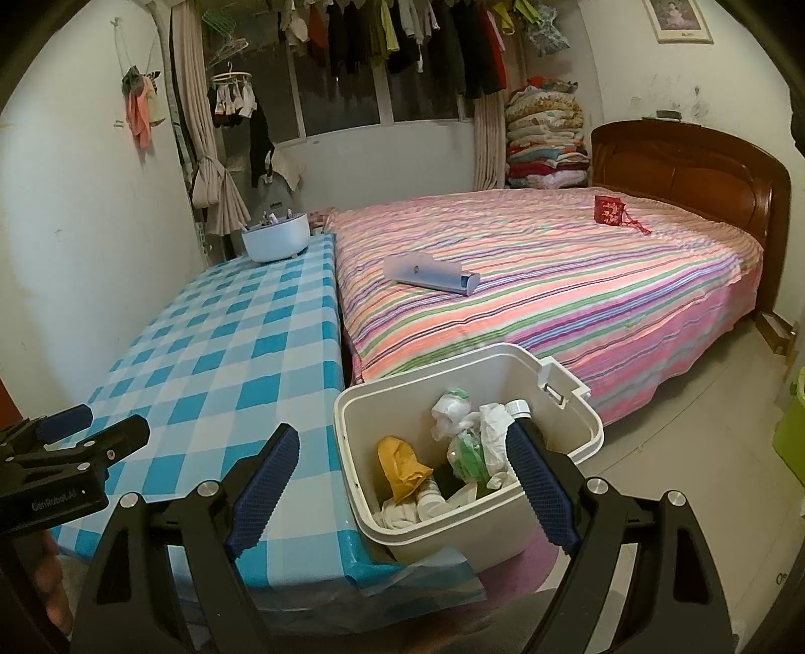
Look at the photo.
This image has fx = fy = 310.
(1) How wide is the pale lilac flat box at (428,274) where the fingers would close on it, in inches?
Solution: 1.9 in
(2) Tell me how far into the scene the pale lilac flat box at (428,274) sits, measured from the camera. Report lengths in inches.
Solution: 18.5 in
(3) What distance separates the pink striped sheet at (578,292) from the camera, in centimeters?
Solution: 45.6 cm
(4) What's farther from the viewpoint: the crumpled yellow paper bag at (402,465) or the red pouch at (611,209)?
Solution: The red pouch
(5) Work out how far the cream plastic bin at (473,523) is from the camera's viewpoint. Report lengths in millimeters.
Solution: 192 mm
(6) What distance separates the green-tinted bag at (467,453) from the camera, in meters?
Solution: 0.283 m
